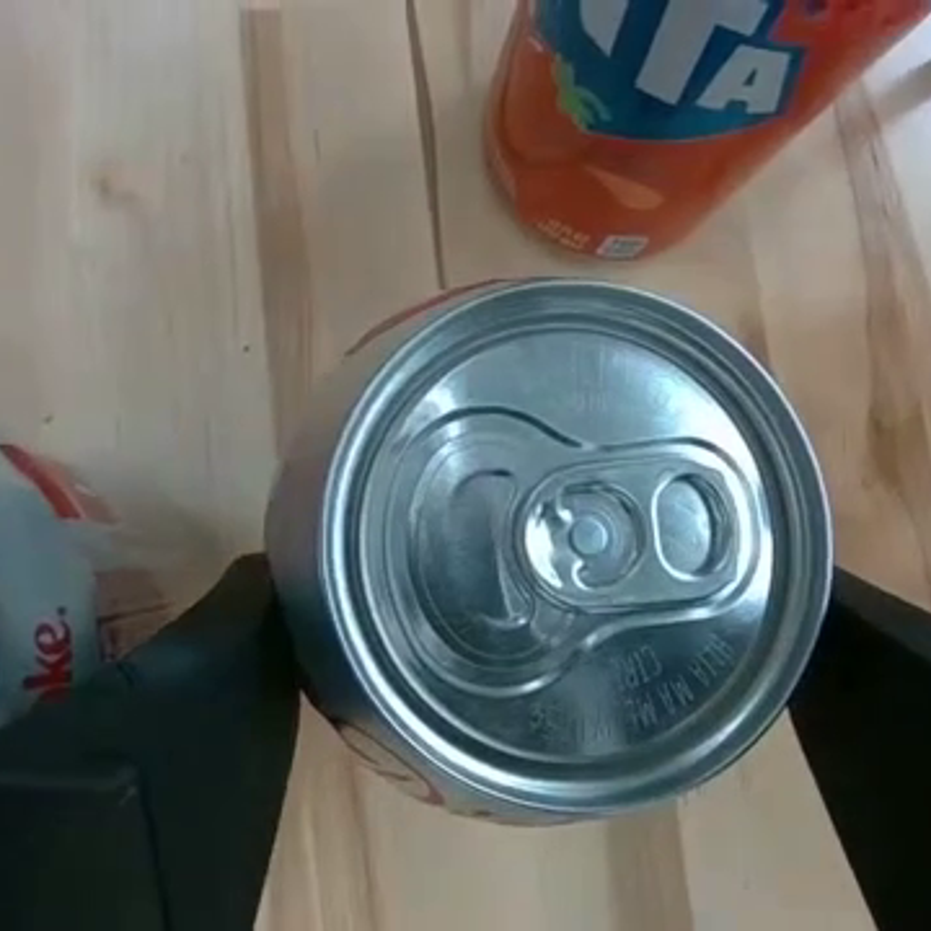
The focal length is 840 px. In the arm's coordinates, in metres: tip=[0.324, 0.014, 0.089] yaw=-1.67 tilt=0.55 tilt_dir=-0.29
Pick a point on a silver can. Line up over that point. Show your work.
Silver can: pixel (552, 539)
Where the gripper would land: (566, 600)
Gap right in the image ≈ -0.007 m
Gap up in the image ≈ 0.005 m
Image right, in the arm's axes = (cos(yaw), sin(yaw)) = (cos(-1.67), sin(-1.67)) = (-0.099, -0.995)
Image up, in the arm's axes = (-sin(yaw), cos(yaw)) = (0.995, -0.099)
Move = gap right × image right + gap up × image up = -0.007 × (-0.099, -0.995) + 0.005 × (0.995, -0.099) = (0.006, 0.006) m
Target = tip + move = (0.324, 0.014) + (0.006, 0.006) = (0.330, 0.020) m
Length of the move = √(0.006² + 0.006²) = 0.008 m
Lined up already (within 0.02 m)? 0.008 < 0.02, so yes
